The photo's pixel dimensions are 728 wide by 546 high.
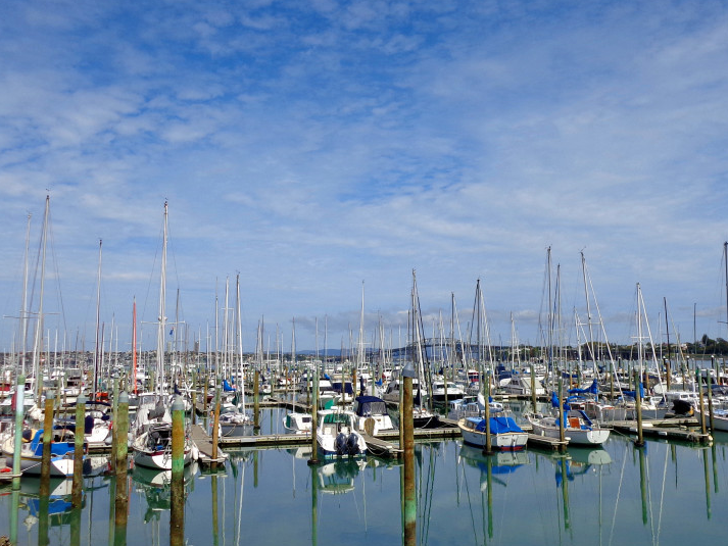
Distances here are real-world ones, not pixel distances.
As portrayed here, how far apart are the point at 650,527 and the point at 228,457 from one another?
2417cm

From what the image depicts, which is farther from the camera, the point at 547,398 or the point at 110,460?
the point at 547,398

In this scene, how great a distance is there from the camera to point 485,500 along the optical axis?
105 ft

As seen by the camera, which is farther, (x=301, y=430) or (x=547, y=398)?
(x=547, y=398)

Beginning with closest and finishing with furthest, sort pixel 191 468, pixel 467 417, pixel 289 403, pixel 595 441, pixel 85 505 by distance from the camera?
pixel 85 505 < pixel 191 468 < pixel 595 441 < pixel 467 417 < pixel 289 403

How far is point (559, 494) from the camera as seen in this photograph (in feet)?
107

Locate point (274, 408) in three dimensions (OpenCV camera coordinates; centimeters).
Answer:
(-908, 1387, 6926)

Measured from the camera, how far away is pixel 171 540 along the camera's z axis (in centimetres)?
2253

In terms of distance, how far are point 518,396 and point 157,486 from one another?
53.0 metres

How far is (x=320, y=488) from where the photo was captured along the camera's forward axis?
3409 centimetres

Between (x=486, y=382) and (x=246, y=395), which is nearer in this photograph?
(x=486, y=382)

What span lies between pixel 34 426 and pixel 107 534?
21.3 meters

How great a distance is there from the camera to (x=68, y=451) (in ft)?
115

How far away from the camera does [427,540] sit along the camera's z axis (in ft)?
85.3

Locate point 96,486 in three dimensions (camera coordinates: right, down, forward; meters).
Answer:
(-12.91, 10.34, 33.38)

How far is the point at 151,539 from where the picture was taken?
82.6 ft

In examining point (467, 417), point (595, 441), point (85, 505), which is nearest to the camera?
point (85, 505)

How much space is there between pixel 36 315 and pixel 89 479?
1520cm

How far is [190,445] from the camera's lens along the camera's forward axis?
1395 inches

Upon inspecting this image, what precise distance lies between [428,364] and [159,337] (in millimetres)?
24772

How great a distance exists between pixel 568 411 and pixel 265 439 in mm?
22265

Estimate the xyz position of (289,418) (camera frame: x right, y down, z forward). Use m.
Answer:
(-5.43, 10.77, 49.98)

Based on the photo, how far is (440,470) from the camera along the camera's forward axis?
128 feet
